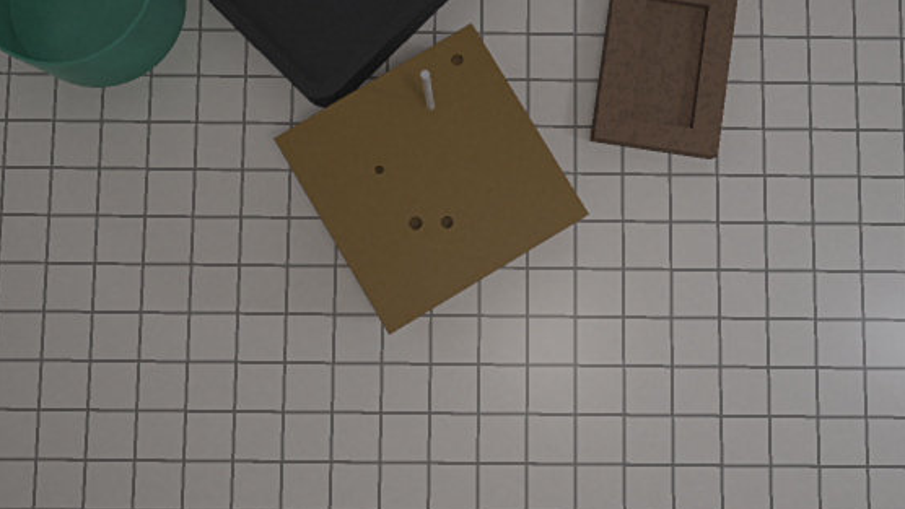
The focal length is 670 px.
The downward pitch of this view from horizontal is 88 deg.
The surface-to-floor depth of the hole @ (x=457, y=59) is 0.5cm.
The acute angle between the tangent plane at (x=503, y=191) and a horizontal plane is 0 deg.
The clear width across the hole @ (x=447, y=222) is 0.7cm.
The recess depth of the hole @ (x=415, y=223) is 0.9cm.
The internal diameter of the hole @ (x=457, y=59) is 0.7cm.
